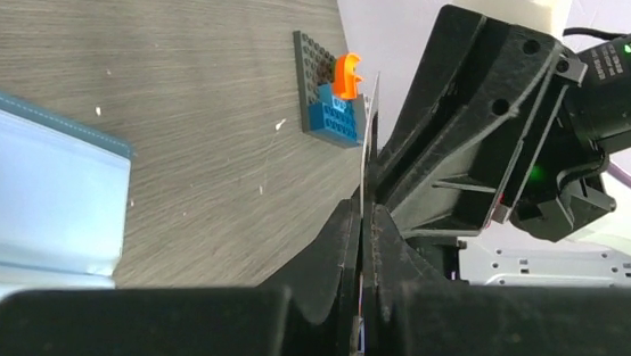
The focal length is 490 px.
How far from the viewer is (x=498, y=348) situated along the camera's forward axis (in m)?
0.031

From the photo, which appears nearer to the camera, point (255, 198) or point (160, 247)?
point (160, 247)

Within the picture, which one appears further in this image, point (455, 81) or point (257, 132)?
point (257, 132)

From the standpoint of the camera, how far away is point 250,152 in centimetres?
46.9

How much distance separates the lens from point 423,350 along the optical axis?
0.105 feet

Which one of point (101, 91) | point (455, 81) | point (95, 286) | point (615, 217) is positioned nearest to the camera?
point (455, 81)

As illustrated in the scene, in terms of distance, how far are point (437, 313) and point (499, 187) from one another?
21.0cm

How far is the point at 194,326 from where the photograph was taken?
0.034 m

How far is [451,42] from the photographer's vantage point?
225mm

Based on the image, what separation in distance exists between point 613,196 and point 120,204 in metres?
0.341

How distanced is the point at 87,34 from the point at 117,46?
0.024 m

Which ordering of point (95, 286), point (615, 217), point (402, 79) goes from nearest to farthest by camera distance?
1. point (95, 286)
2. point (615, 217)
3. point (402, 79)

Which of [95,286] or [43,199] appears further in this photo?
[95,286]

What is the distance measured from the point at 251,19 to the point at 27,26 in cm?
25.5

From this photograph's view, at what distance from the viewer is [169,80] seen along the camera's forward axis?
1.255 feet

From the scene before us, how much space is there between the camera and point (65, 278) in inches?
10.81

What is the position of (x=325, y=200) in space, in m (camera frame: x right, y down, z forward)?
(0.014, 0.027, 0.606)

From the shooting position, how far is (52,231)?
0.872 ft

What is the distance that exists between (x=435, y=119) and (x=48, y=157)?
0.653 feet

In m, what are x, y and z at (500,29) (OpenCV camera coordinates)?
(0.088, -0.071, 0.221)

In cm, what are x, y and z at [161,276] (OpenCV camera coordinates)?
(-10.2, 6.6, 34.6)

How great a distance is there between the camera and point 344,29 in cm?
80.0

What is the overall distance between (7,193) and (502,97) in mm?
234
